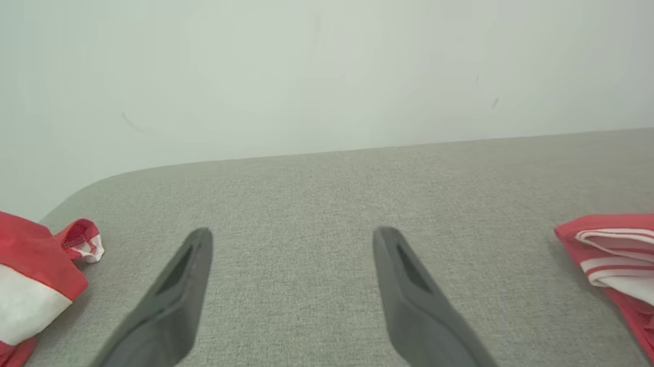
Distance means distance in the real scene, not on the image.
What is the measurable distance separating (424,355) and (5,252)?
0.849 ft

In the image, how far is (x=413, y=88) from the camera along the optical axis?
0.644m

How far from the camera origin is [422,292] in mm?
86

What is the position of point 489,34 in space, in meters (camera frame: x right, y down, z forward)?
(0.231, -0.213, 0.617)

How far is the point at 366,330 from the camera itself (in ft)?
0.757

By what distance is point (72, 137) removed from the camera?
644 millimetres

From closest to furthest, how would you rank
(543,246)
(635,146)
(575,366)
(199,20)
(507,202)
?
1. (575,366)
2. (543,246)
3. (507,202)
4. (635,146)
5. (199,20)

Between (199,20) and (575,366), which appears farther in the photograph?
(199,20)

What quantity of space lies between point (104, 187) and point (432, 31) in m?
0.505

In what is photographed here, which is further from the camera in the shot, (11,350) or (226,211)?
(226,211)

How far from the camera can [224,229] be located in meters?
0.335

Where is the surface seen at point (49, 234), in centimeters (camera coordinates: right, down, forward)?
(-19.2, 3.5, 25.2)

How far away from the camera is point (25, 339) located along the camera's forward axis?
0.214 metres

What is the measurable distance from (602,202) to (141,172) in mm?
501

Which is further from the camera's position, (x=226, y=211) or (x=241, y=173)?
(x=241, y=173)

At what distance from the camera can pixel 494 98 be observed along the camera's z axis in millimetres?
655

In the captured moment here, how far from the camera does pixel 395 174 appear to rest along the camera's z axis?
40.6 cm

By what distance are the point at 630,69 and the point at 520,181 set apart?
42.9 cm

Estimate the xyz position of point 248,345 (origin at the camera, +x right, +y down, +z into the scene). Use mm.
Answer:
(-47, 98, 227)

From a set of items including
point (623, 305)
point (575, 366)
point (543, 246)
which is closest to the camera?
point (575, 366)

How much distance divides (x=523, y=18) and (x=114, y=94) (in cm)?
62.3

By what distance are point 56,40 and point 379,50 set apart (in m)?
0.489

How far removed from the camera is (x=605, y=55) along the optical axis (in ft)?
2.087
